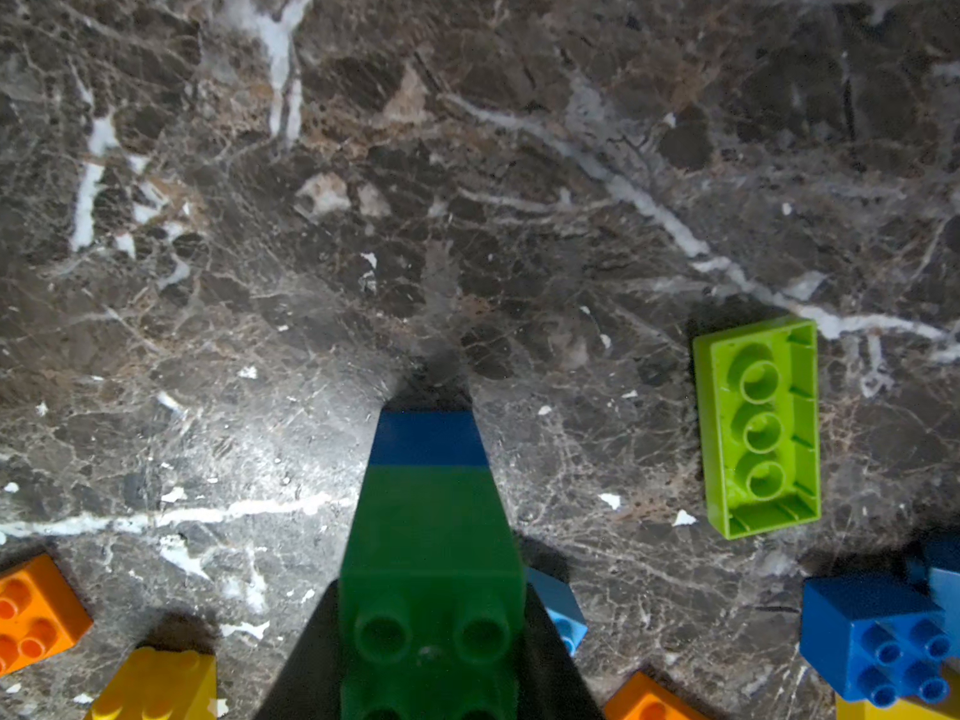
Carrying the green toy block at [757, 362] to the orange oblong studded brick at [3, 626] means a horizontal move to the left in the frame.
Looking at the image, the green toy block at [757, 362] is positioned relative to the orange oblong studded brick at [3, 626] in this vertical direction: up.
